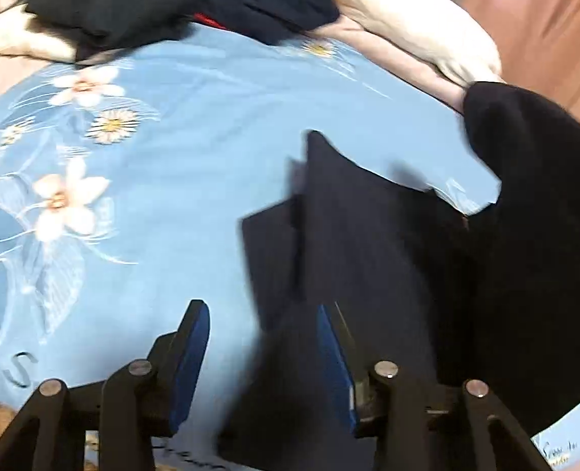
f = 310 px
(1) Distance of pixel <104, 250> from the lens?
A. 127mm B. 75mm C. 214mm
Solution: C
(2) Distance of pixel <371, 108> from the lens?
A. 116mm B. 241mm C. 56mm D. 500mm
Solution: D
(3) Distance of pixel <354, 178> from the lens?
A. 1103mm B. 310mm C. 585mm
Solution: B
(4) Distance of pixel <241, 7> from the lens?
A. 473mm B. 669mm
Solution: A
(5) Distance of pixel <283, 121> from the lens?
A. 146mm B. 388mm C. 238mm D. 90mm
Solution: B
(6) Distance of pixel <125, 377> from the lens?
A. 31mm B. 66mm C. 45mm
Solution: B
